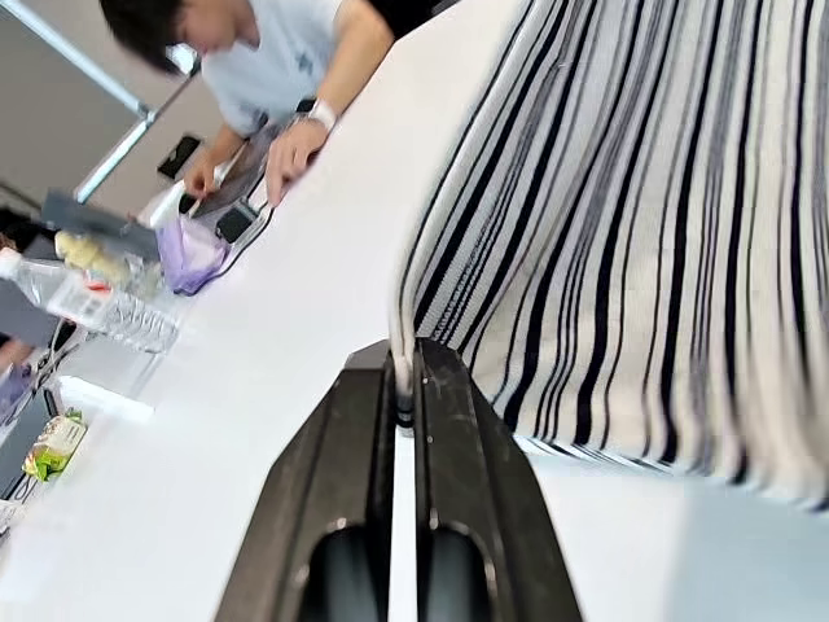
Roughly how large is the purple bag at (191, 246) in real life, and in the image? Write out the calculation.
Actual size ≈ 10.7 cm
Edges: (164, 274), (209, 229)
Size in the image = √((209 - 164)² + (274 - 229)²) = 64 px
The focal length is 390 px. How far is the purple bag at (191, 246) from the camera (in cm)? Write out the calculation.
Depth = focal length · actual size / size in the image = 390 · 10.7 / 64 = 65.2 cm
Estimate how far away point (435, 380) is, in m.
0.07
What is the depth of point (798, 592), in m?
0.12
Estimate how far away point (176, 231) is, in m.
0.65
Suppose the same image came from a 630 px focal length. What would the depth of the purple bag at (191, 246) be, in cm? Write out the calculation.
Depth = focal length · actual size / size in the image = 630 · 10.7 / 64 = 105.3 cm
